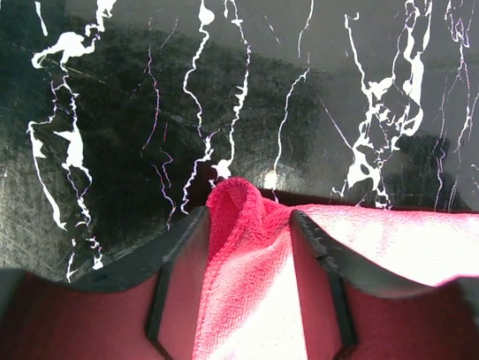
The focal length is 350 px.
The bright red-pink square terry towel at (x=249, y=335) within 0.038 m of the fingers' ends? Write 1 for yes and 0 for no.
0

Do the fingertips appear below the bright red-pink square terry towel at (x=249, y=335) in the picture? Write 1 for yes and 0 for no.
0

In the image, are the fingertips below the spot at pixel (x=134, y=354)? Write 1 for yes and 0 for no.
0

